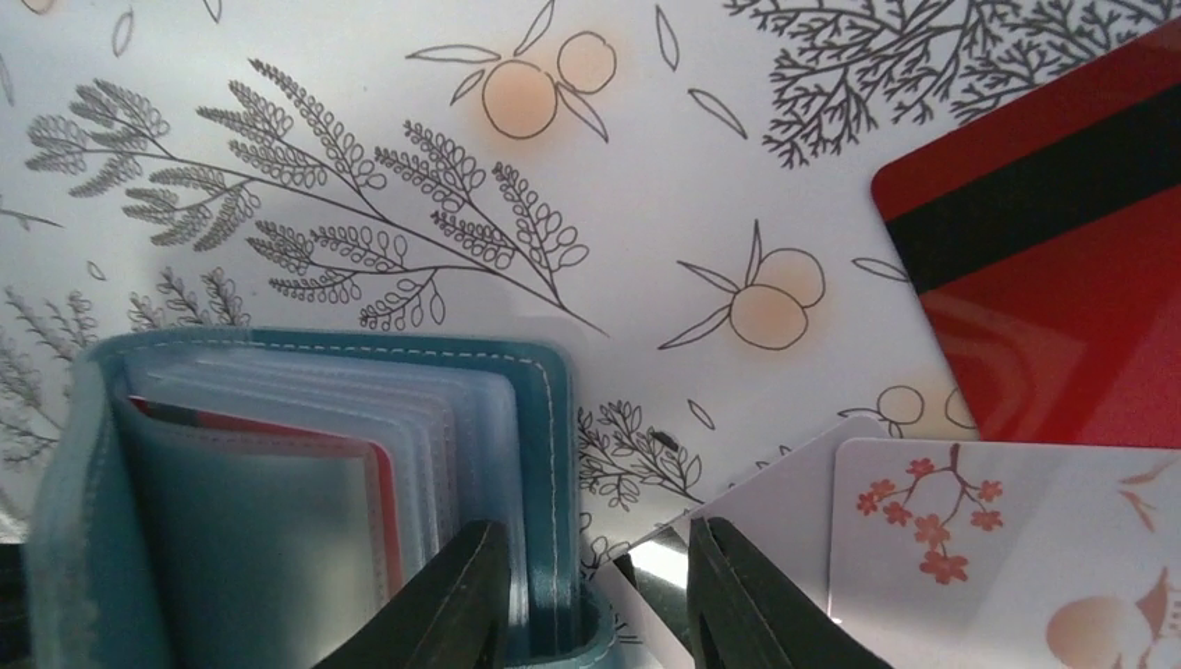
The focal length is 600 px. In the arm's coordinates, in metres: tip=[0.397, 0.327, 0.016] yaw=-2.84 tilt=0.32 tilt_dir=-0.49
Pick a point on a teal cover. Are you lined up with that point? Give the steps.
Teal cover: pixel (554, 462)
Spot straight below the gripper: (612, 535)
Error right in the image ≈ -0.009 m
Error up in the image ≈ 0.014 m
Image right, in the arm's axes = (cos(yaw), sin(yaw)) = (cos(-2.84), sin(-2.84)) = (-0.955, -0.297)
Image up, in the arm's axes = (-sin(yaw), cos(yaw)) = (0.297, -0.955)
Move = error right * image right + error up * image up = -0.009 * (-0.955, -0.297) + 0.014 * (0.297, -0.955) = (0.013, -0.011) m
Target = tip + move = (0.397, 0.327) + (0.013, -0.011) = (0.410, 0.316) m
Length of the move = sqrt(0.013^2 + (-0.011)^2) = 0.017 m
Lined up (within 0.02 m)? 0.017 < 0.02, so yes
